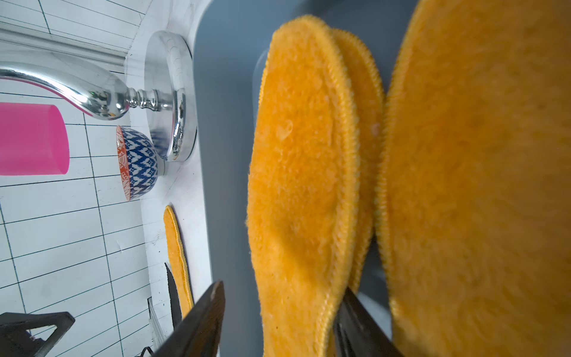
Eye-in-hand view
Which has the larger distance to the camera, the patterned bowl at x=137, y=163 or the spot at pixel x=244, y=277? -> patterned bowl at x=137, y=163
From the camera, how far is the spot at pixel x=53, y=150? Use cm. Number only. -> 24.3
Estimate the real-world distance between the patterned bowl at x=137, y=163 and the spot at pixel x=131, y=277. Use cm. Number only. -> 56.4
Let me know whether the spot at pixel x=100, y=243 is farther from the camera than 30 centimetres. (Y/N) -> Y
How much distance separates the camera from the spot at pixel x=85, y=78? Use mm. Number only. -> 201
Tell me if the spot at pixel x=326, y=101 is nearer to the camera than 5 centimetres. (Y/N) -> N
